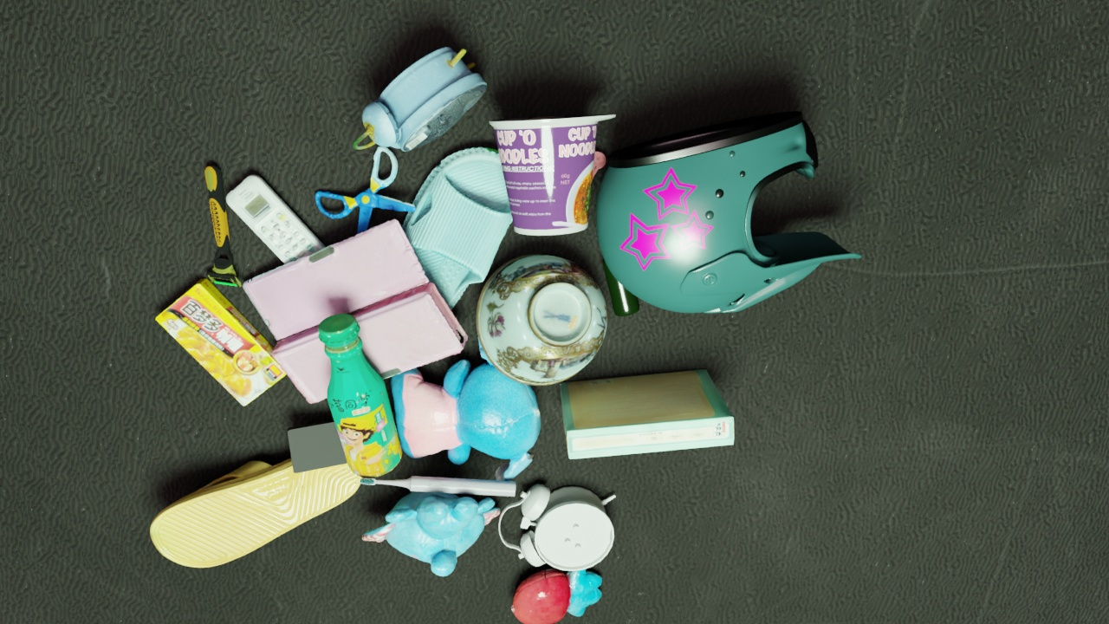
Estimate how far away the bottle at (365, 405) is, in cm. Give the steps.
Endpoints: (334, 314), (380, 476)
Real span ≈ 19.7 cm
Apparent span = sqrt((380 - 334)^2 + (476 - 314)^2) = 168 px
Focal length ≈ 800 px
Depth = focal length * real span / apparent span = 800 * 19.7 / 168 = 93.8 cm
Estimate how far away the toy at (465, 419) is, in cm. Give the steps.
Endpoints: (395, 417), (541, 418)
Real span ≈ 18.2 cm
Apparent span = sqrt((541 - 395)^2 + (418 - 417)^2) = 146 px
Depth = focal length * real span / apparent span = 800 * 18.2 / 146 = 99.7 cm
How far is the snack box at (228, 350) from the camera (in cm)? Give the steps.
Endpoints: (180, 296), (269, 389)
Real span ≈ 15.9 cm
Apparent span = sqrt((269 - 180)^2 + (389 - 296)^2) = 129 px
Depth = focal length * real span / apparent span = 800 * 15.9 / 129 = 98.6 cm
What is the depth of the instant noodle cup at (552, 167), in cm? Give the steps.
Endpoints: (614, 115), (517, 233)
Real span ≈ 16.8 cm
Apparent span = sqrt((614 - 517)^2 + (233 - 115)^2) = 153 px
Depth = focal length * real span / apparent span = 800 * 16.8 / 153 = 87.8 cm
